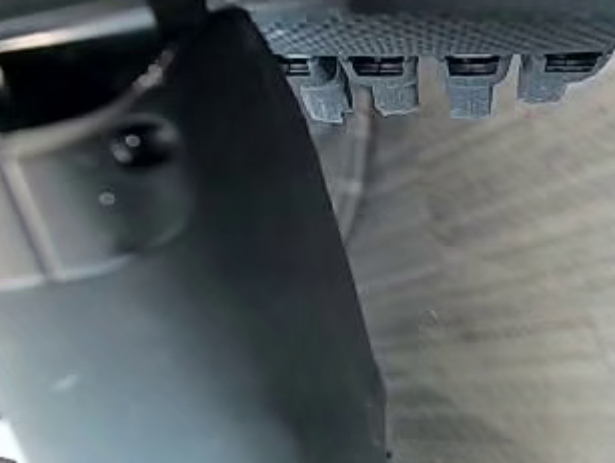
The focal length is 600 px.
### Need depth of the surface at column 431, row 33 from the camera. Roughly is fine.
0.08 m, roughly.

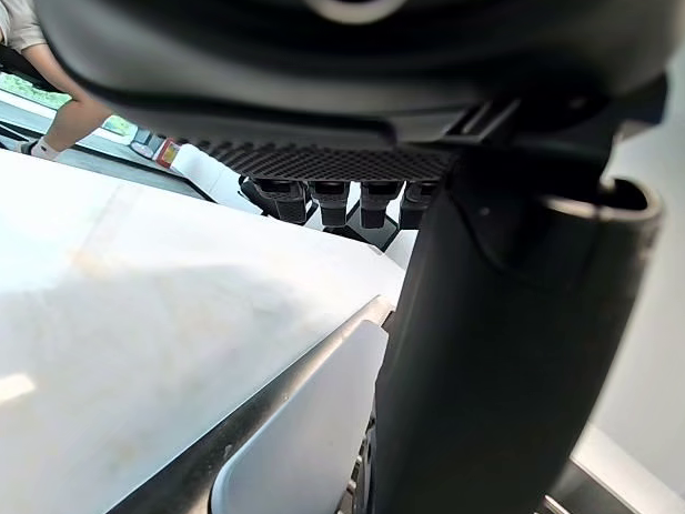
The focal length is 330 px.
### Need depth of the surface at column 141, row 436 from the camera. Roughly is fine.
0.09 m, roughly.

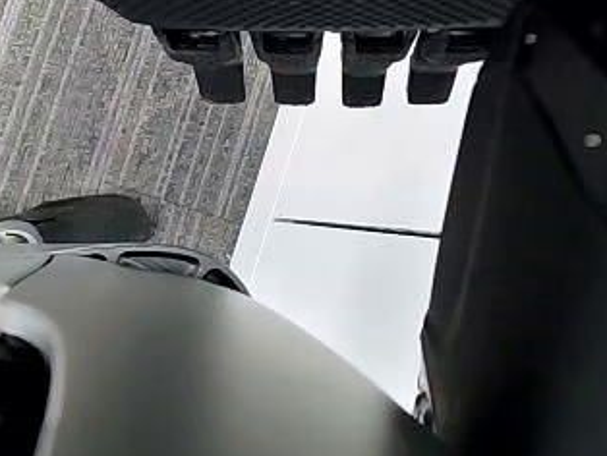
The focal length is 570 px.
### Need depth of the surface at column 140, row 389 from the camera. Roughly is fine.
0.07 m, roughly.

